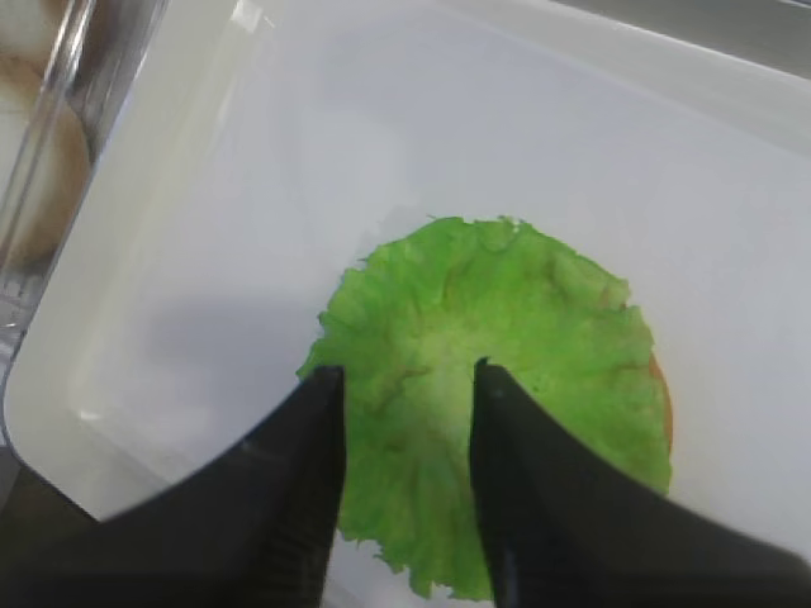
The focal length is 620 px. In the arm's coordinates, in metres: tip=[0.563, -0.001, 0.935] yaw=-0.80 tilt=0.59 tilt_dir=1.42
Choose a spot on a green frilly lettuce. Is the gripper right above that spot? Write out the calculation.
Green frilly lettuce: pixel (454, 294)
Where the gripper would land: (510, 380)
Error right in the image ≈ -0.014 m
Error up in the image ≈ 0.029 m
Image right, in the arm's axes = (cos(yaw), sin(yaw)) = (cos(-0.80), sin(-0.80)) = (0.697, -0.717)
Image up, in the arm's axes = (-sin(yaw), cos(yaw)) = (0.717, 0.697)
Move = error right * image right + error up * image up = -0.014 * (0.697, -0.717) + 0.029 * (0.717, 0.697) = (0.011, 0.030) m
New position = tip + move = (0.563, -0.001) + (0.011, 0.030) = (0.574, 0.029) m
Length of the move = sqrt(0.011^2 + 0.030^2) = 0.032 m
Lined up (within 0.02 m)? 0.032 >= 0.02, so no
